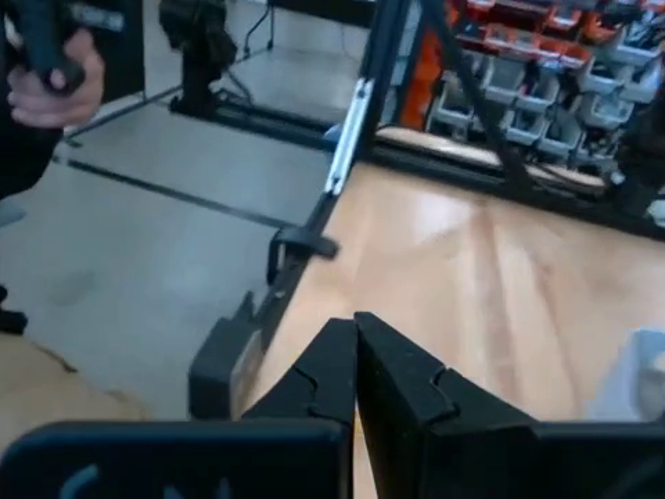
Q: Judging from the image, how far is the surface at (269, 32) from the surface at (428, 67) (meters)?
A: roughly 2.566 meters
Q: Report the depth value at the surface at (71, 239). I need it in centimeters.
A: roughly 161.6 centimeters
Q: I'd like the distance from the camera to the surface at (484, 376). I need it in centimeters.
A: roughly 33.8 centimeters
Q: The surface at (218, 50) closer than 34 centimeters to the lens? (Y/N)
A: N
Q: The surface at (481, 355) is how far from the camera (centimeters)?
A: roughly 35.5 centimeters
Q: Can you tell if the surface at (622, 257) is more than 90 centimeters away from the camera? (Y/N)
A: N
